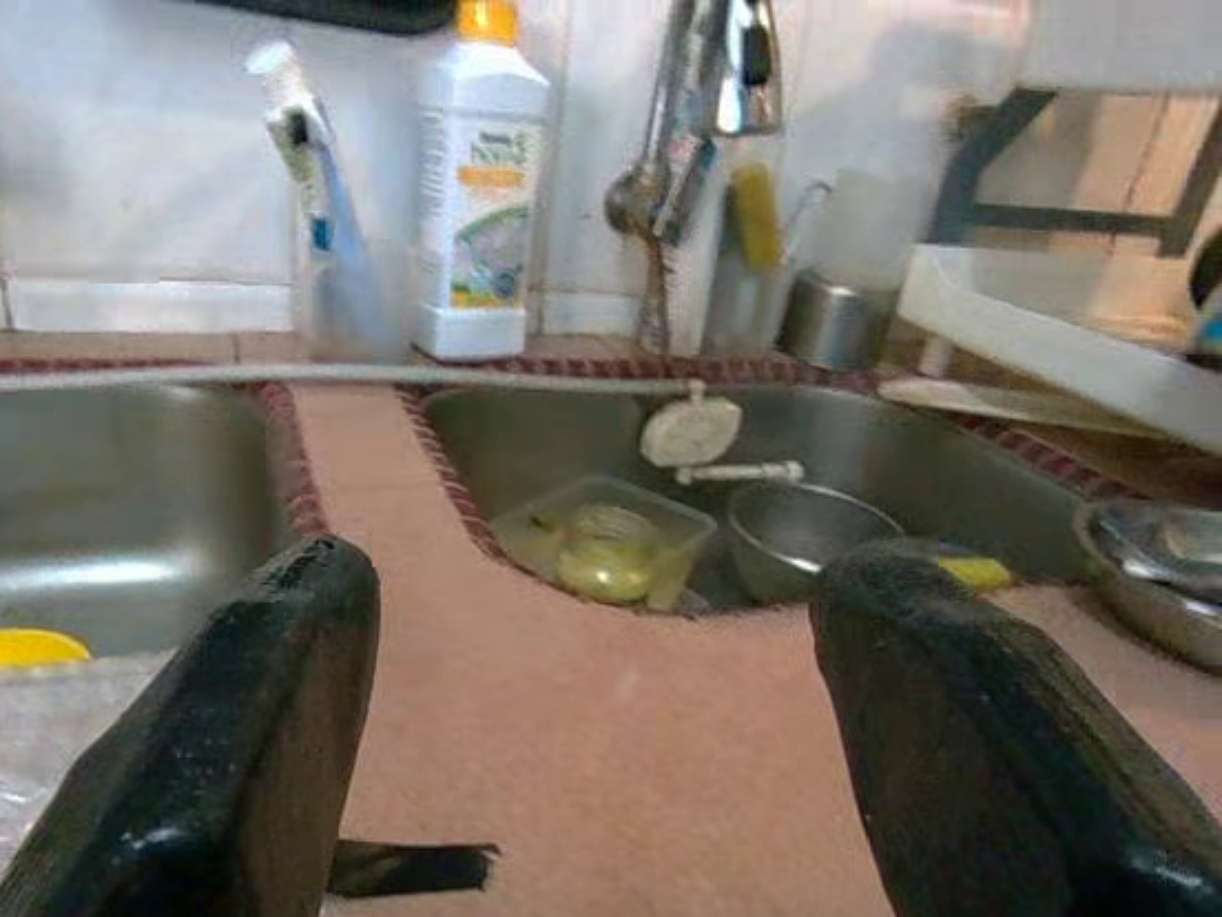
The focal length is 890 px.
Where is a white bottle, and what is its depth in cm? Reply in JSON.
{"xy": [481, 94], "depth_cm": 56.1}
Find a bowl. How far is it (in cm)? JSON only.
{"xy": [791, 530], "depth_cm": 70.3}
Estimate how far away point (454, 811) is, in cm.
25.7
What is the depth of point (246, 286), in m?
0.648
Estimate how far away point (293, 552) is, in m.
0.097
